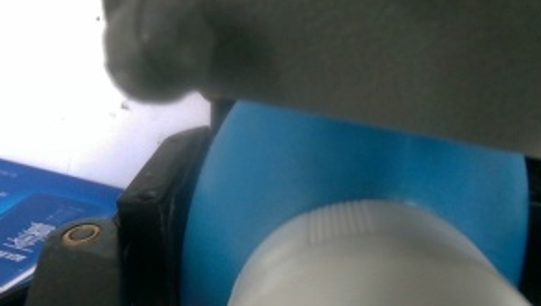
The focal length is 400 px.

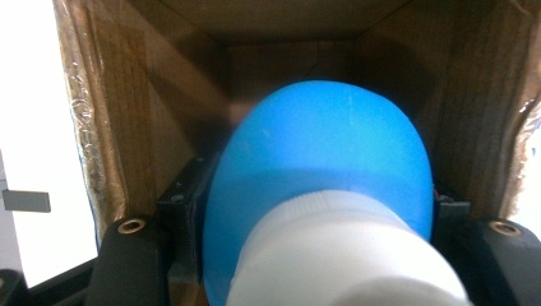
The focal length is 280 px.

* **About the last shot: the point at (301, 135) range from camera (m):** 0.064
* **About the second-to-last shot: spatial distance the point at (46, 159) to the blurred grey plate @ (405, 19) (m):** 0.391
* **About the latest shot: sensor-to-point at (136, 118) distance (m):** 0.078
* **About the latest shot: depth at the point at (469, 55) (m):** 0.075
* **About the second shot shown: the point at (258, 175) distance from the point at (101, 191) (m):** 0.038
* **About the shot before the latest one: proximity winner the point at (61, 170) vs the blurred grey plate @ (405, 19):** blurred grey plate @ (405, 19)
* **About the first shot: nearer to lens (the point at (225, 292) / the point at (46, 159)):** point at (225, 292)
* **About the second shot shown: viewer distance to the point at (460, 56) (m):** 0.079
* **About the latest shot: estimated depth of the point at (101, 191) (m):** 0.067
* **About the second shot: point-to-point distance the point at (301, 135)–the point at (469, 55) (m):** 0.053
